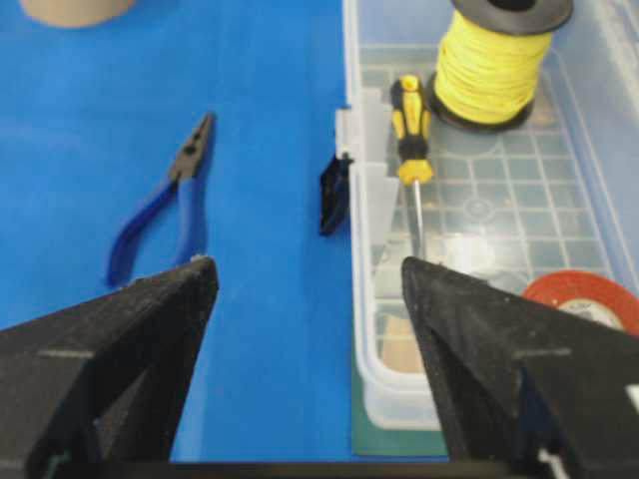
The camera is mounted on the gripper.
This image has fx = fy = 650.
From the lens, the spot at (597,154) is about 44.0 cm away.
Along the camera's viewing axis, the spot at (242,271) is 40.1 cm out.
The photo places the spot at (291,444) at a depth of 33.6 cm.
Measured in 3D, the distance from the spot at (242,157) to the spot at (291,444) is 20.9 cm.
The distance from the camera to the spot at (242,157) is 45.8 cm.
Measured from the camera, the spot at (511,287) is 39.0 cm away.
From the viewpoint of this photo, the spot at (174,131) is 47.2 cm away.
